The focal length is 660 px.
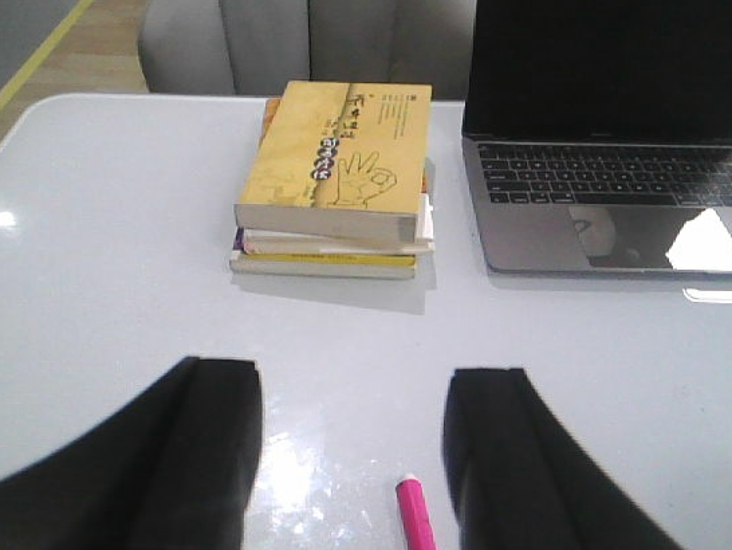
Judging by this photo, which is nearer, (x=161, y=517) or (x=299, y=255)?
(x=161, y=517)

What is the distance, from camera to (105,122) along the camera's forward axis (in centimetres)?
71.0

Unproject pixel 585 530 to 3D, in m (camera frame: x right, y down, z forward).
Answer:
(0.025, 0.029, 0.077)

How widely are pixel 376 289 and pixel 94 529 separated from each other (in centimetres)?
46.9

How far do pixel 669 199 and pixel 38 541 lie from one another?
65.3 centimetres

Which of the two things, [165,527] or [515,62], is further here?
[515,62]

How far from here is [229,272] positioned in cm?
54.7

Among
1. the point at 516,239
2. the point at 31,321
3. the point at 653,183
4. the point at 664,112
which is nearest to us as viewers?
the point at 31,321

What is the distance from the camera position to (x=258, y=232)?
52.9 centimetres

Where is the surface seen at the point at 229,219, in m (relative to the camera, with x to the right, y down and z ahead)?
(-0.124, -0.051, 0.599)

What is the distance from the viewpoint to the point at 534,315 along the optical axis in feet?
1.71

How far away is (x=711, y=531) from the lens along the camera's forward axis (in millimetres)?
398

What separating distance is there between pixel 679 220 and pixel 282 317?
1.212ft

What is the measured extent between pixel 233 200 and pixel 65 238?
149 mm

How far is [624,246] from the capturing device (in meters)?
0.57

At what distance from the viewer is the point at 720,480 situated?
42.2 cm

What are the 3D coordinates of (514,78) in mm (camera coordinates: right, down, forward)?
(150, -199, 664)

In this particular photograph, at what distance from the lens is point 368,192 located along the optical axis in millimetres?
521

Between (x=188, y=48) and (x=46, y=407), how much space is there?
60.2 centimetres

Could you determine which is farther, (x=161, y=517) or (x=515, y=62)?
(x=515, y=62)

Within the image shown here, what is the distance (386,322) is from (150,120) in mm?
385

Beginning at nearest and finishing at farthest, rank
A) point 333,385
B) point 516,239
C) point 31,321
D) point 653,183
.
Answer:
point 333,385
point 31,321
point 516,239
point 653,183

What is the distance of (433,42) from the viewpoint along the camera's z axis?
3.094 feet
